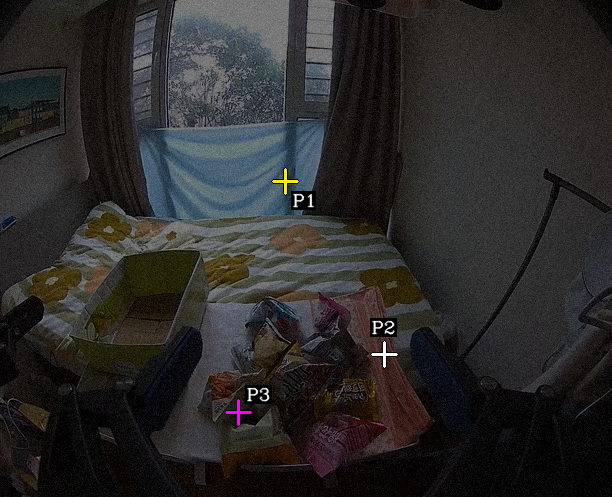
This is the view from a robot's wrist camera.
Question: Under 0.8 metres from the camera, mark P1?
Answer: no

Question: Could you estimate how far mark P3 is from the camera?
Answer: About 0.310 metres from the camera.

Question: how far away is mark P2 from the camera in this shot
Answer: Around 0.437 metres.

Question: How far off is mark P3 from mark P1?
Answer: The distance is about 1.546 metres.

